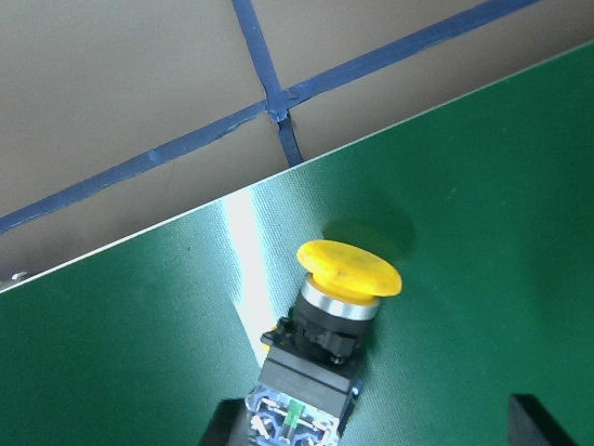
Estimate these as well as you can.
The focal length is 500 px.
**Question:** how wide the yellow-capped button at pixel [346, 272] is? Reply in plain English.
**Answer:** The true width of the yellow-capped button at pixel [346, 272] is 2.0 centimeters.

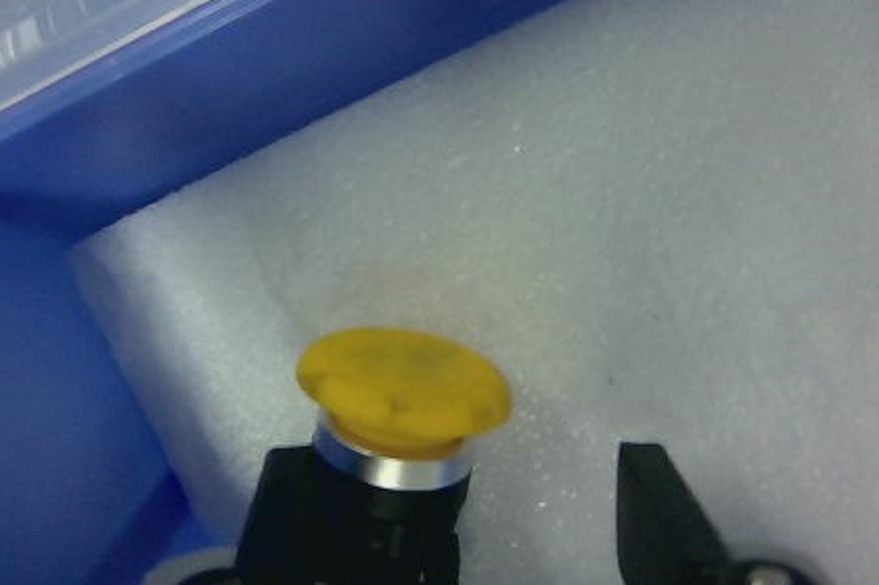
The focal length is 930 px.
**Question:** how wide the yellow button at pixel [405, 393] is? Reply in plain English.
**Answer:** The true width of the yellow button at pixel [405, 393] is 3.6 centimeters.

